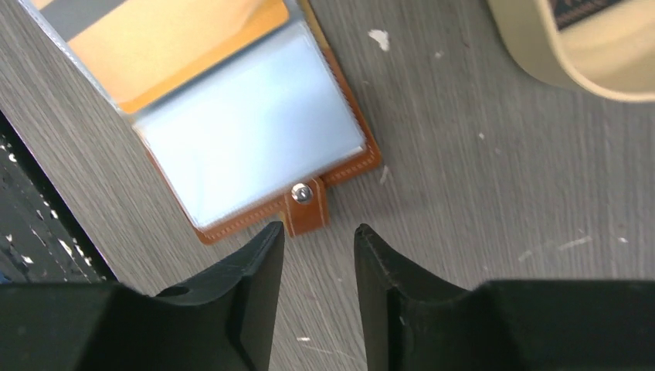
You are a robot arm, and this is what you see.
<question>Can you tell how far the point at x=210, y=44 is from the camera?</question>
<answer>Looks like 5.2 in.</answer>
<question>Can you tell how far the point at x=265, y=15 is from the camera?</question>
<answer>Looks like 5.1 in.</answer>
<question>Can you tell how far the point at x=616, y=171 is from the camera?</question>
<answer>Looks like 6.5 in.</answer>
<question>Can you tell how far the point at x=638, y=33 is from the camera?</question>
<answer>Looks like 5.3 in.</answer>
<question>Can you tell how far the point at x=60, y=134 is from the camera?</question>
<answer>Looks like 6.8 in.</answer>
<question>Can you tell how far the point at x=619, y=172 is from the camera?</question>
<answer>Looks like 6.5 in.</answer>
<question>Estimate how far from the lens the point at x=199, y=160 is.</question>
<answer>Estimated at 6.2 in.</answer>
